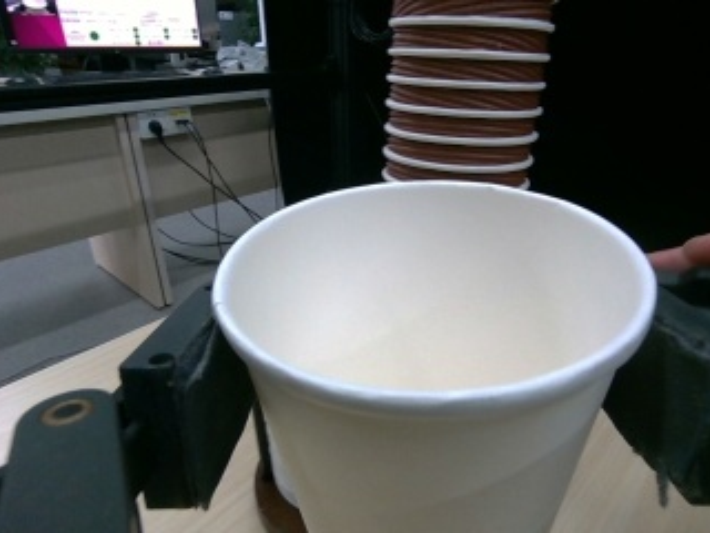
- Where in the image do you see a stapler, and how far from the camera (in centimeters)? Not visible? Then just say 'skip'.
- skip
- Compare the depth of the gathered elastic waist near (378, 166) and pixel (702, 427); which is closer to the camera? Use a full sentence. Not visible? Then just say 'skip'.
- skip
